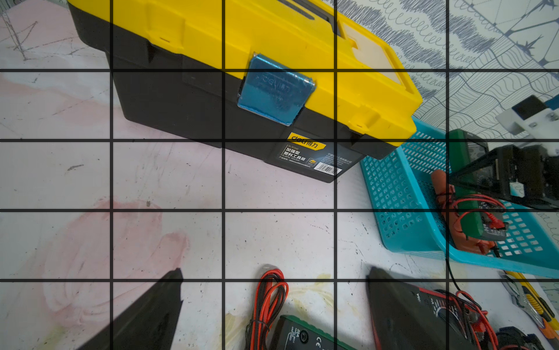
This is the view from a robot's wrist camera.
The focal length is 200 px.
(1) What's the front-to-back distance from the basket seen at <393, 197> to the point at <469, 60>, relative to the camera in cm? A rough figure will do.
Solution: 9 cm
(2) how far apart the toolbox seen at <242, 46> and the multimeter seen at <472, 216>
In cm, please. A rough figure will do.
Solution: 42 cm
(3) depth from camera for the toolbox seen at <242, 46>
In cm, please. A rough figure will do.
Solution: 17 cm
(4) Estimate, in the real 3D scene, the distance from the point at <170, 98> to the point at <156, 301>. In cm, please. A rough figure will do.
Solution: 21 cm
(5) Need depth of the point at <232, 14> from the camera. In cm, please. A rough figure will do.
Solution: 16 cm
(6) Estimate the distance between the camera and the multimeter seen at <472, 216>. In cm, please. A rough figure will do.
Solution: 32 cm
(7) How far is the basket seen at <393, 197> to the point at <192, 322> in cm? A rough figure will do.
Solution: 31 cm
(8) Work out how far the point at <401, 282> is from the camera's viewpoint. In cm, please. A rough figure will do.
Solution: 28 cm
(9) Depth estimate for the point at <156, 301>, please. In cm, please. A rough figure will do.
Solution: 7 cm
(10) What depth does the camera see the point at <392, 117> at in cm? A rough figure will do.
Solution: 22 cm
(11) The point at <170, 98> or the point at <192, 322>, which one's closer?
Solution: the point at <192, 322>
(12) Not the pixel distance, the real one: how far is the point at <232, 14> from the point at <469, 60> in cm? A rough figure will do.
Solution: 52 cm
